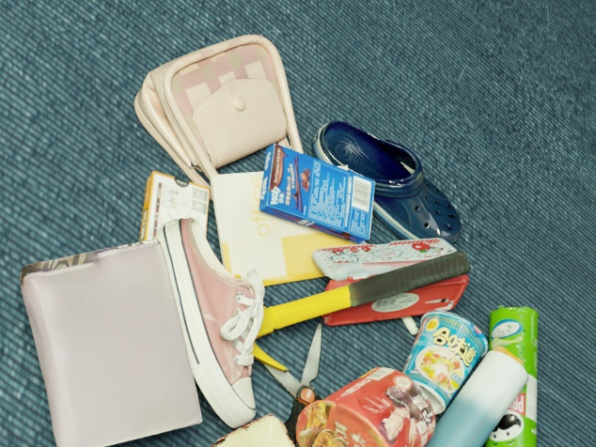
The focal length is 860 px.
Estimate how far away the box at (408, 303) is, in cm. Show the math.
Edge pixels: (326, 289), (465, 276)
Real size parallel to the image plane ~ 18.4 cm
Apparent size = sqrt((465 - 326)**2 + (289 - 276)**2) = 140 px
Distance = focal length * real size / apparent size = 860 * 18.4 / 140 = 113.0 cm
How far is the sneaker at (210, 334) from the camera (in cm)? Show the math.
Edge pixels: (191, 217), (243, 425)
Real size parallel to the image plane ~ 23.5 cm
Apparent size = sqrt((243 - 191)**2 + (425 - 217)**2) = 214 px
Distance = focal length * real size / apparent size = 860 * 23.5 / 214 = 94.4 cm
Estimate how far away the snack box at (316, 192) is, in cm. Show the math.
Edge pixels: (262, 175), (371, 211)
Real size parallel to the image plane ~ 14.7 cm
Apparent size = sqrt((371 - 262)**2 + (211 - 175)**2) = 115 px
Distance = focal length * real size / apparent size = 860 * 14.7 / 115 = 109.9 cm
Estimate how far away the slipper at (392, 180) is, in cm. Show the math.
Edge pixels: (332, 121), (453, 243)
Real size parallel to the image plane ~ 24.2 cm
Apparent size = sqrt((453 - 332)**2 + (243 - 121)**2) = 172 px
Distance = focal length * real size / apparent size = 860 * 24.2 / 172 = 121.0 cm
